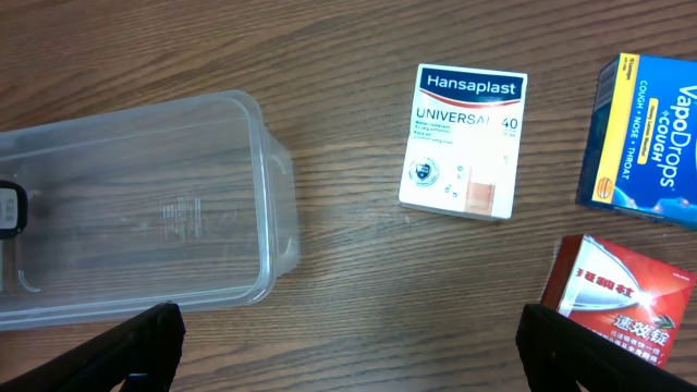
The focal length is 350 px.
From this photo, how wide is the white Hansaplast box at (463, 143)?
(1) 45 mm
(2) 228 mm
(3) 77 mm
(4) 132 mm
(3) 77 mm
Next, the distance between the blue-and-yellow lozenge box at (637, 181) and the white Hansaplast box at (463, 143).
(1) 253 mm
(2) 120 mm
(2) 120 mm
